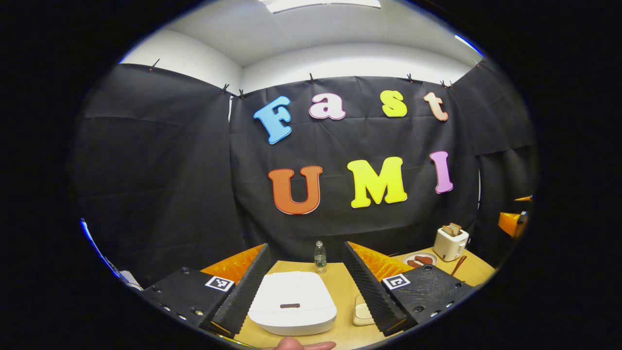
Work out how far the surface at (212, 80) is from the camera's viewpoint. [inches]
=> 34 in
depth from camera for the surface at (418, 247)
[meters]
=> 0.70 m
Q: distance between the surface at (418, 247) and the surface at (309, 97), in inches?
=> 52 in
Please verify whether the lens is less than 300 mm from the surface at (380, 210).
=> nope
